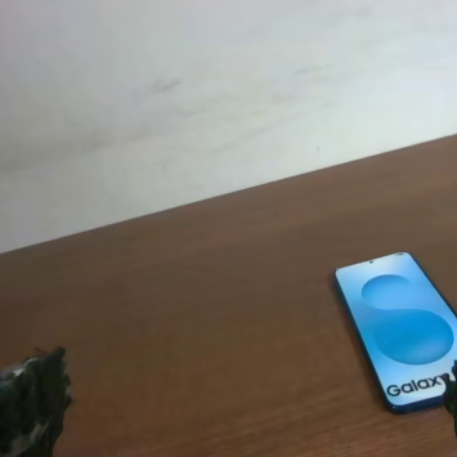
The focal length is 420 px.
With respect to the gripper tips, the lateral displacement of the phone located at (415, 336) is 11.1 cm right.
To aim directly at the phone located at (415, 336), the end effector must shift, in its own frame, down.
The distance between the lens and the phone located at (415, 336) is 30.8 cm.
